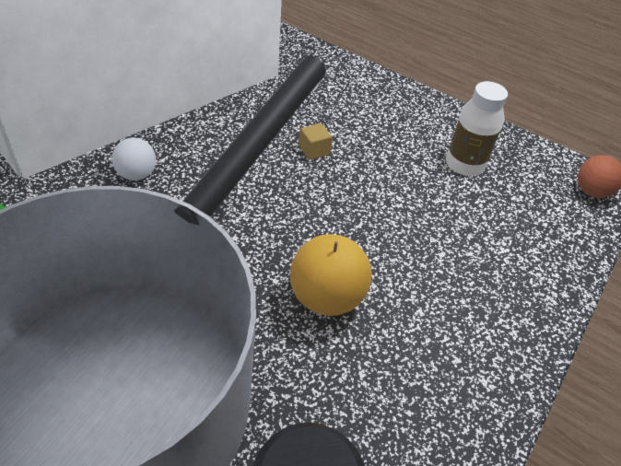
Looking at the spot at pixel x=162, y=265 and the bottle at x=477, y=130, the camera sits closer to the spot at pixel x=162, y=265.
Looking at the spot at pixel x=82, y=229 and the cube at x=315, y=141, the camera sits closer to the spot at pixel x=82, y=229.
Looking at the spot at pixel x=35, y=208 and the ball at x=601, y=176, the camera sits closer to the spot at pixel x=35, y=208.
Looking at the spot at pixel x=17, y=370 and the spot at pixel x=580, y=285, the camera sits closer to the spot at pixel x=17, y=370.
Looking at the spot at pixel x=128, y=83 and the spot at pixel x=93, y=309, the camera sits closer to the spot at pixel x=93, y=309.
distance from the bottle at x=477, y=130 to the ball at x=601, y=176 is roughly 0.129 m
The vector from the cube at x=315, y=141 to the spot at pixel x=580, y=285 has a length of 0.280 m.
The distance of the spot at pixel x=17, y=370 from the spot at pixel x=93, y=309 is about 0.068 m.
